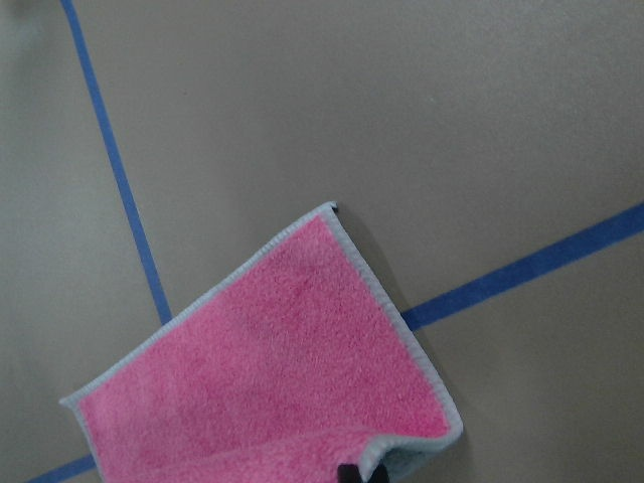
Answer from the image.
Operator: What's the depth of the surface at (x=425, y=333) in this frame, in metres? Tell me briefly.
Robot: Measured from the camera, the surface at (x=425, y=333) is 0.222m away.
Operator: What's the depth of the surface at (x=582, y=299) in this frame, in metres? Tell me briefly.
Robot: Measured from the camera, the surface at (x=582, y=299) is 0.192m away.
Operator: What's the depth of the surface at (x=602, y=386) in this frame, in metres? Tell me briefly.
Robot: Measured from the camera, the surface at (x=602, y=386) is 0.187m away.
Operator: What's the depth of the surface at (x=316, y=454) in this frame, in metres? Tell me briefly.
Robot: Measured from the camera, the surface at (x=316, y=454) is 0.213m away.
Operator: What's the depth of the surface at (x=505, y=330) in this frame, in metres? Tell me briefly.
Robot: Measured from the camera, the surface at (x=505, y=330) is 0.205m away.
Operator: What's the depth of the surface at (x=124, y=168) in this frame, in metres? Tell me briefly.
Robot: Measured from the camera, the surface at (x=124, y=168) is 0.328m away.
